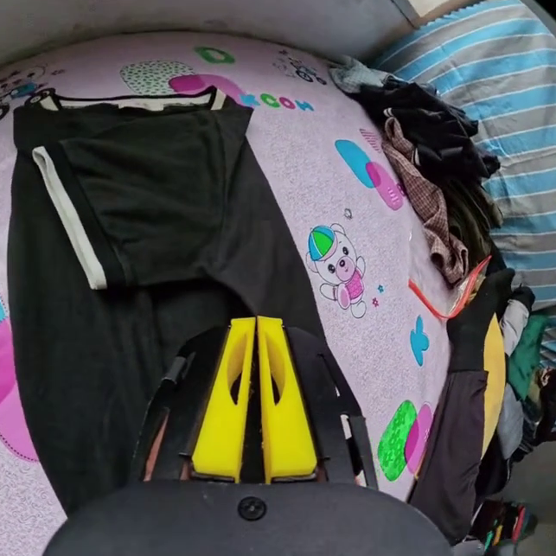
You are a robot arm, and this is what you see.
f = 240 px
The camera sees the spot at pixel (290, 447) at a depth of 0.06 m.
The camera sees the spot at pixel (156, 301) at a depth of 0.22 m.
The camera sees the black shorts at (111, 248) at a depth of 0.19 m.
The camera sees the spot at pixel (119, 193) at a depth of 0.22 m.
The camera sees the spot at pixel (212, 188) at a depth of 0.27 m.
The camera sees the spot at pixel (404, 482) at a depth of 0.36 m.
